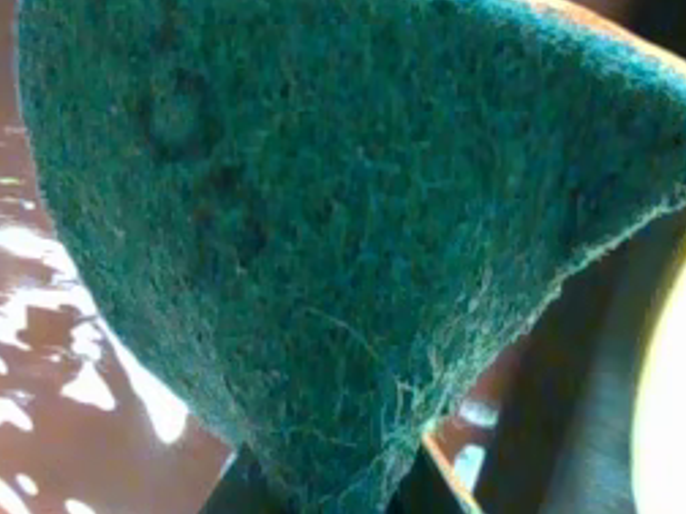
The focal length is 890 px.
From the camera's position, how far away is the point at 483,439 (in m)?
0.234

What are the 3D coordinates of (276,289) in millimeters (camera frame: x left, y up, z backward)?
(6, -3, -76)

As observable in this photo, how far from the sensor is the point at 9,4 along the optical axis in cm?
18.8

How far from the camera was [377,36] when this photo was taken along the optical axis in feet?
0.231

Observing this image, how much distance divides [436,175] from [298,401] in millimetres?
23

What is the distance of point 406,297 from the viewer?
0.075 m

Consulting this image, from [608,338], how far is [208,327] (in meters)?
0.165

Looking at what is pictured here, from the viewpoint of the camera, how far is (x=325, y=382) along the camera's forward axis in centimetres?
7.7

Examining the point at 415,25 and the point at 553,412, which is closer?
the point at 415,25

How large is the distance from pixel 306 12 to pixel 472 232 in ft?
0.075

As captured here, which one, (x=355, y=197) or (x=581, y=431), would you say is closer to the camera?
(x=355, y=197)

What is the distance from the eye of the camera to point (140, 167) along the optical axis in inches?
3.10

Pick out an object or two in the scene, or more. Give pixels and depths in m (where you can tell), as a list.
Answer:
- sponge (325,194): 0.074 m
- rectangular reddish tray (1,85)

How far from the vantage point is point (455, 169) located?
0.074m

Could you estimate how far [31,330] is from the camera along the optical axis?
0.696 ft

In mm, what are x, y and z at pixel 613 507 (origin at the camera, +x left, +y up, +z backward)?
(-71, -65, -238)
